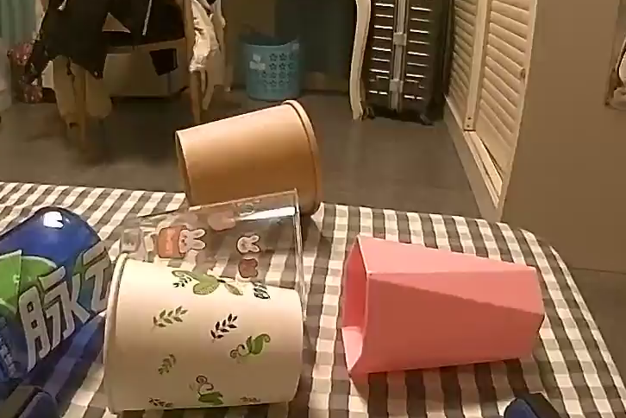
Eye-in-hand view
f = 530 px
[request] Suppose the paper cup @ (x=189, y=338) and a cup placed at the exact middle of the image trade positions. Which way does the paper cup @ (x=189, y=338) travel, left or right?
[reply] Right.
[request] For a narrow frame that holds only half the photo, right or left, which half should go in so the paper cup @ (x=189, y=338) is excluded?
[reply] Right.
